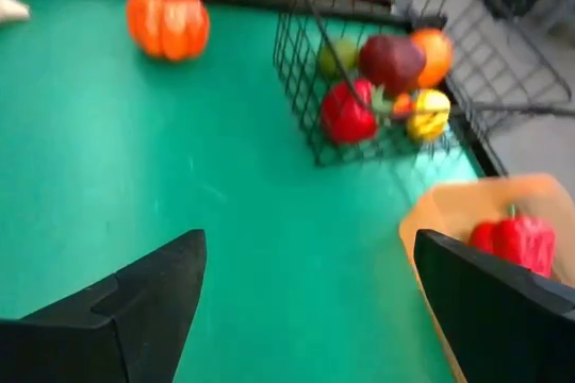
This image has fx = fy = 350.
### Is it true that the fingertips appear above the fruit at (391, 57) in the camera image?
no

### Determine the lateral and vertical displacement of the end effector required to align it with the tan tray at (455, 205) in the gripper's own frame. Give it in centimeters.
right by 16.9 centimeters, down by 9.0 centimeters

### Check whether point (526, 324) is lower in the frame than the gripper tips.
yes

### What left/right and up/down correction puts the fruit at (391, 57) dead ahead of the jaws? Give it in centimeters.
right by 10.6 centimeters, up by 5.7 centimeters

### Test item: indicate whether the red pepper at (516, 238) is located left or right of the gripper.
right

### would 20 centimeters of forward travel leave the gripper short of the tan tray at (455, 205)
yes

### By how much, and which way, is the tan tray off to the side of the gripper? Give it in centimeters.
right by 16.9 centimeters

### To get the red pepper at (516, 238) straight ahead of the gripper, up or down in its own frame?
down

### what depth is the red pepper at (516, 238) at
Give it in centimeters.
32.5 centimeters

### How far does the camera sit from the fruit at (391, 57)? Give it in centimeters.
38.7 centimeters

